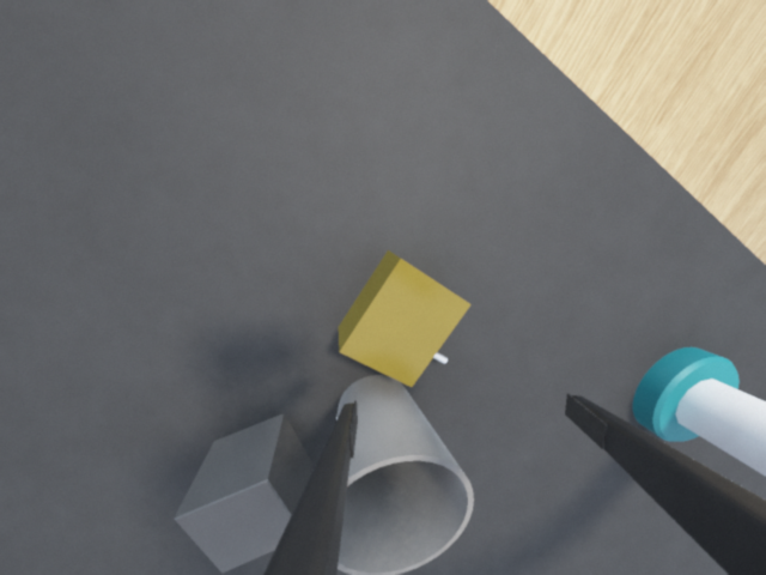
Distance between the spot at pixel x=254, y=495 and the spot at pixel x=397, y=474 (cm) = 8.6
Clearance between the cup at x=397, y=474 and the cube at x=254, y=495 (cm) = 2.6
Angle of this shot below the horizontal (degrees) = 71
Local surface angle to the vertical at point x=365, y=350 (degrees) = 90
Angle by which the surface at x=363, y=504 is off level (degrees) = 81
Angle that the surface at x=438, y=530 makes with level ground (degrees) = 81
